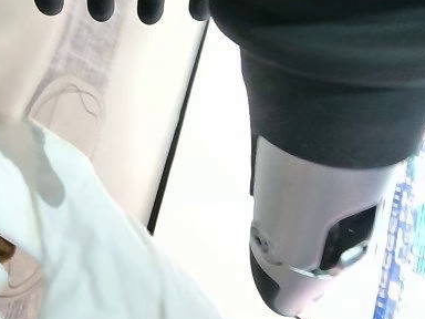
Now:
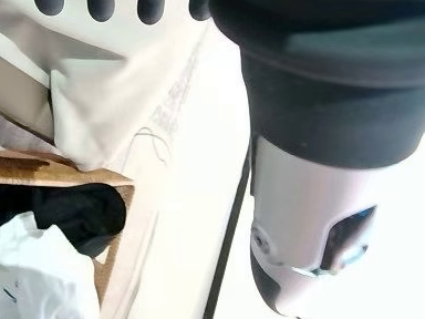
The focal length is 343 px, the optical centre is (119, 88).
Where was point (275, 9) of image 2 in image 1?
on the gripper
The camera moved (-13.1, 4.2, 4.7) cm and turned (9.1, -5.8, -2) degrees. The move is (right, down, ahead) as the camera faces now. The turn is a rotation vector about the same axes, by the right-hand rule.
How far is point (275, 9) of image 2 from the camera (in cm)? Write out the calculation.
In image 1: it moves with the camera, so can't triangulate
Depth by eye: about 6.2 cm
